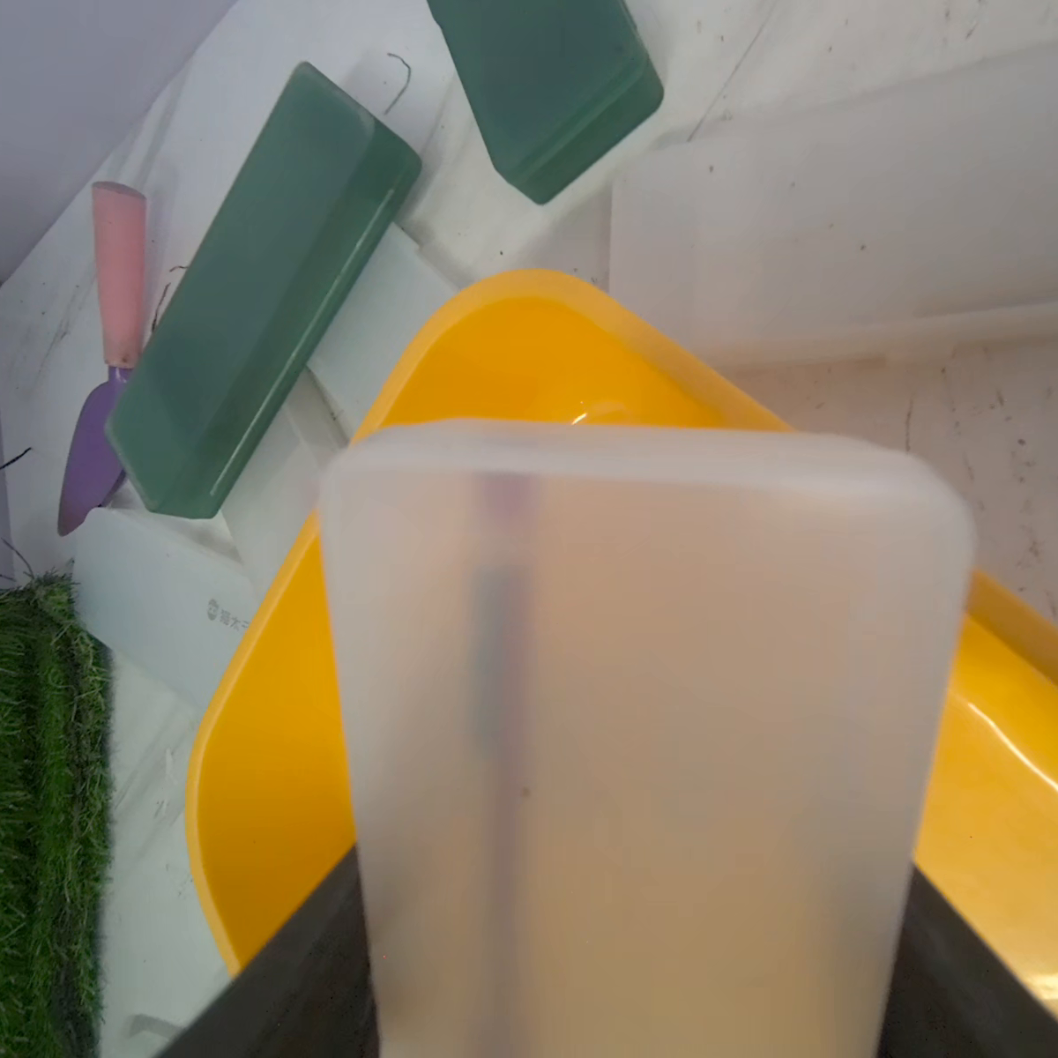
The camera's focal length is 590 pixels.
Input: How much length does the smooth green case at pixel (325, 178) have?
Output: 0.19 m
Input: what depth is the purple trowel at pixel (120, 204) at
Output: 0.35 m
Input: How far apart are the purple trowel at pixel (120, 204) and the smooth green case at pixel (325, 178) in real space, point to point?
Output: 0.20 m
